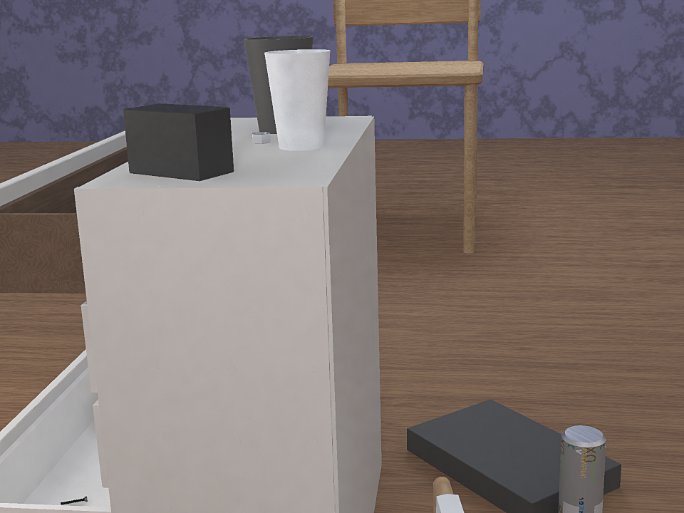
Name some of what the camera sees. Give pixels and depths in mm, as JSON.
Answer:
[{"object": "nut", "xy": [261, 137], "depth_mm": 989}]

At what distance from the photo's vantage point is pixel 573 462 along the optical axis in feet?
3.595

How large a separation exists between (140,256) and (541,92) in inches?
138.42

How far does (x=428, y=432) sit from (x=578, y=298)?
0.784 meters

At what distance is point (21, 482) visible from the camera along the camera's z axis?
103.5 cm

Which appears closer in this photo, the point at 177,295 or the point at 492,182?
the point at 177,295

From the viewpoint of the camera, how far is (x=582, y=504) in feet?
3.628

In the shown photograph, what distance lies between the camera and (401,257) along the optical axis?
2344mm

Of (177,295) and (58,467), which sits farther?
(58,467)

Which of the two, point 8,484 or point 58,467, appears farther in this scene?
point 58,467

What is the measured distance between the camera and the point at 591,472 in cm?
109.4

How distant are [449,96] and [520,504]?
315.8cm

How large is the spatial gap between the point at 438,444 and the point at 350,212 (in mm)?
501

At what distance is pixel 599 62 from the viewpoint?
3.989 m

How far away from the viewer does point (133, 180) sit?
2.668 feet

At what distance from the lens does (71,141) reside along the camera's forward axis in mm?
4472

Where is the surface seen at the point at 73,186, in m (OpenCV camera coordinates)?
(-0.293, -0.076, 0.991)

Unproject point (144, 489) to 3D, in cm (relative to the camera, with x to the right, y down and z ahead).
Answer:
(-18.7, 22.0, 85.9)
